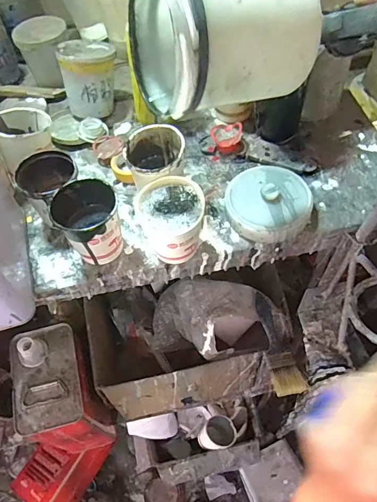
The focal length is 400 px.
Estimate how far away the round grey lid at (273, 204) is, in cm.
46.5
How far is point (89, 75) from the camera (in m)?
0.519
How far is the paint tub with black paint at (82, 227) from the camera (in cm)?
44.0
